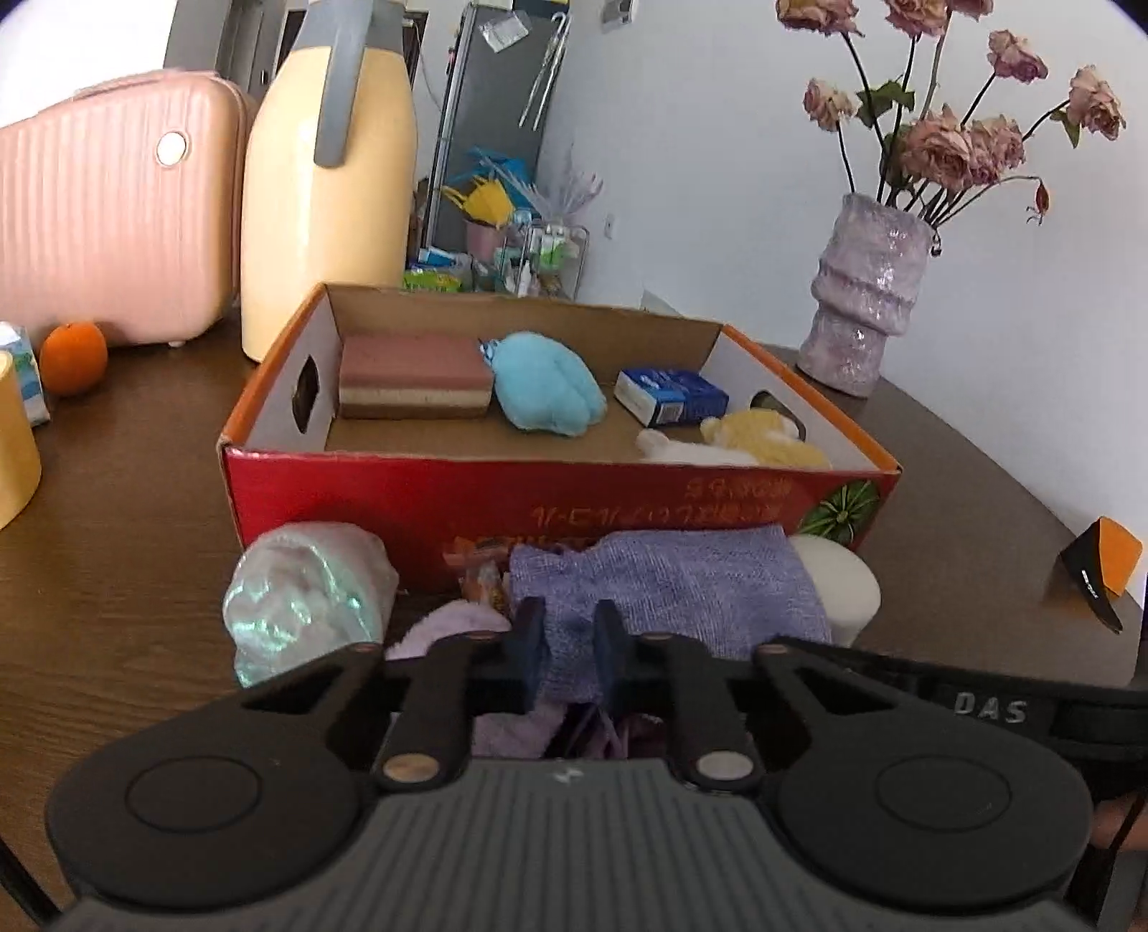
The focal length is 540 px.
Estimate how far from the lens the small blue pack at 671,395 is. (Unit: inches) 15.2 in
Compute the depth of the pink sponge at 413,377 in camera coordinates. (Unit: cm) 32.2 cm
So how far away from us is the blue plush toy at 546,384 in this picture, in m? 0.341 m
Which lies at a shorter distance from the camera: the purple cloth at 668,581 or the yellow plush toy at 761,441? the purple cloth
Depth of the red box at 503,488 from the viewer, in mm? 195 mm
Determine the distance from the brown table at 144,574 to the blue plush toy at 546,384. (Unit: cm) 25.9 cm
